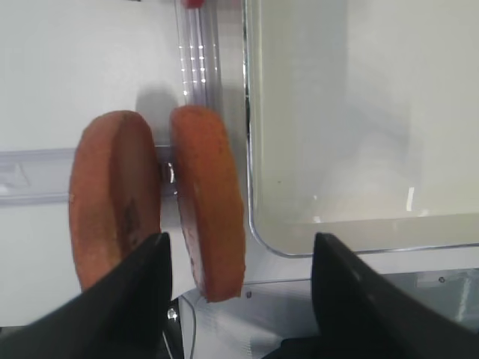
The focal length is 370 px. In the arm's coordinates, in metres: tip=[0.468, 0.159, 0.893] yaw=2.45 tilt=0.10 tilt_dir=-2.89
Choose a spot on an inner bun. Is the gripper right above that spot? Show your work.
Inner bun: pixel (208, 200)
Where the gripper would land: (239, 223)
Gap right in the image ≈ -0.012 m
Gap up in the image ≈ 0.010 m
Image right, in the arm's axes = (cos(yaw), sin(yaw)) = (cos(2.45), sin(2.45)) = (-0.770, 0.638)
Image up, in the arm's axes = (-sin(yaw), cos(yaw)) = (-0.638, -0.770)
Move = gap right * image right + gap up * image up = -0.012 * (-0.770, 0.638) + 0.010 * (-0.638, -0.770) = (0.003, -0.015) m
Goal = tip + move = (0.468, 0.159) + (0.003, -0.015) = (0.471, 0.144) m
Distance to move = sqrt(0.003^2 + (-0.015)^2) = 0.015 m
Lined up (within 0.02 m)? 0.015 < 0.02, so yes
